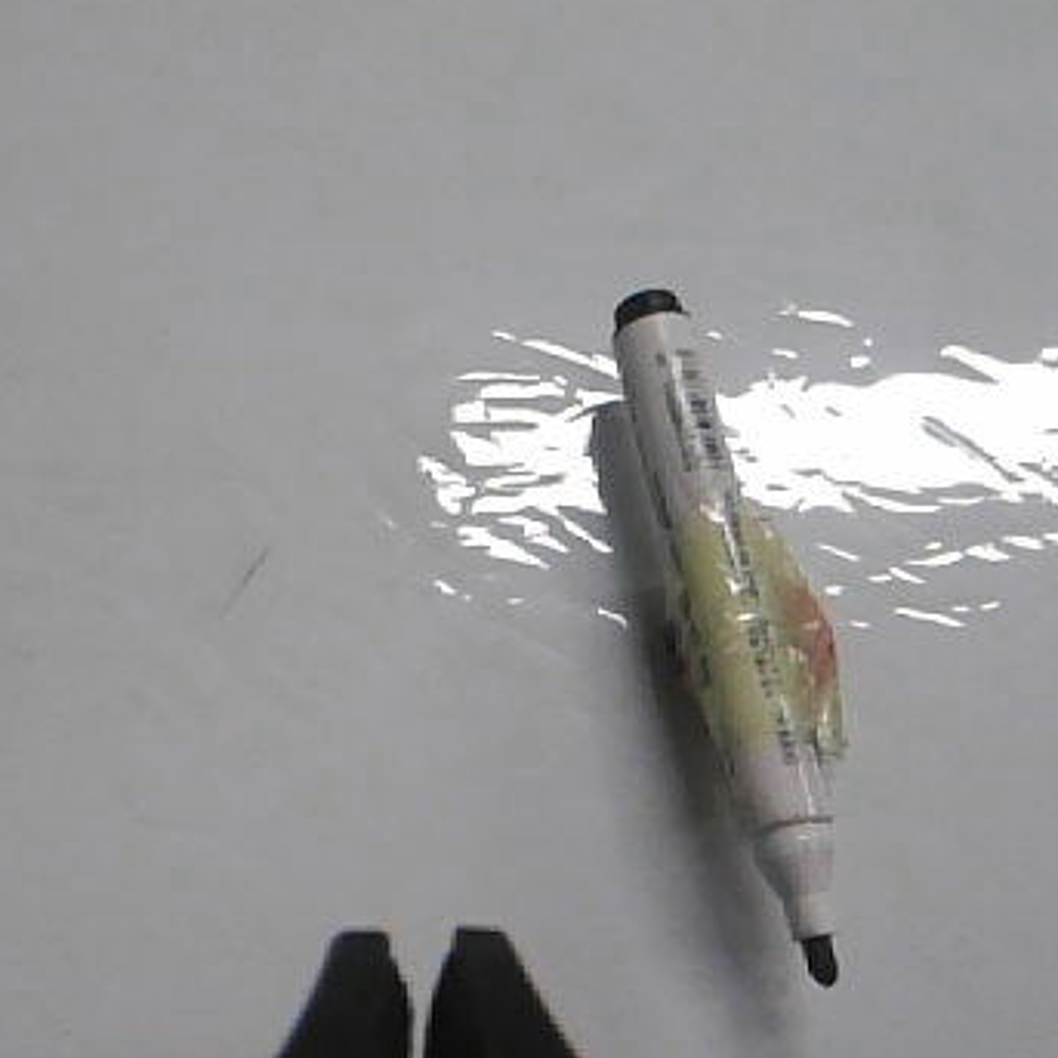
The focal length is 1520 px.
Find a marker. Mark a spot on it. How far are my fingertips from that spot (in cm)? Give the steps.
Where the fingertips would meet: at (413, 1040), depth ≈ 11.6 cm
Marker: at (757, 640), depth ≈ 25.9 cm
Ahead = object depth − fingertip depth = 25.9 − 11.6 = 14.3 cm
Right of the fingertips ≈ 5.8 cm
Down from the fingertips ≈ -2.8 cm
Distance = √(ahead² + right² + down²) = √(14.3² + 5.8² + (-2.8)²) = 15.7 cm
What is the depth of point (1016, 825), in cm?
27.5
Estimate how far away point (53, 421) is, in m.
0.30
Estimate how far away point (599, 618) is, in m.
0.29
